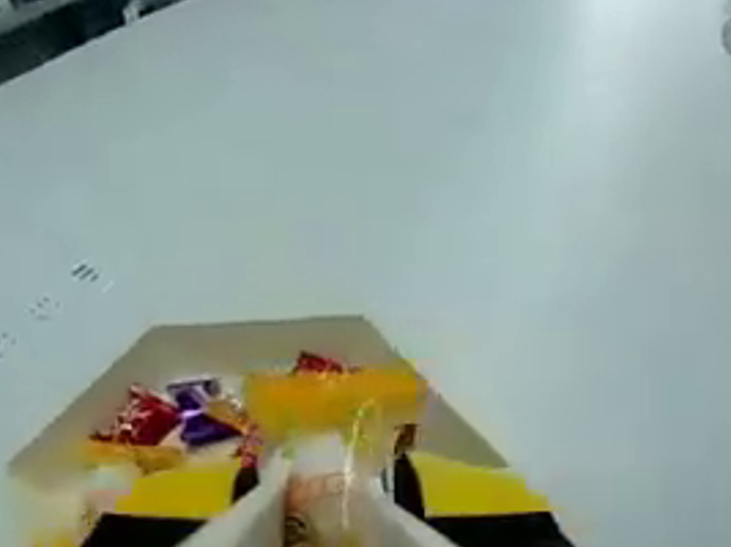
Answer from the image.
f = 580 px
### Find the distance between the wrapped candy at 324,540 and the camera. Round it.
13 centimetres or so.

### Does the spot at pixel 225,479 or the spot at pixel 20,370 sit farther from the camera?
Looks like the spot at pixel 20,370.

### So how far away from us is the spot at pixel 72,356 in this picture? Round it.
It's roughly 31 centimetres from the lens.

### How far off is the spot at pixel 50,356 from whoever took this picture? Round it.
Roughly 31 centimetres.

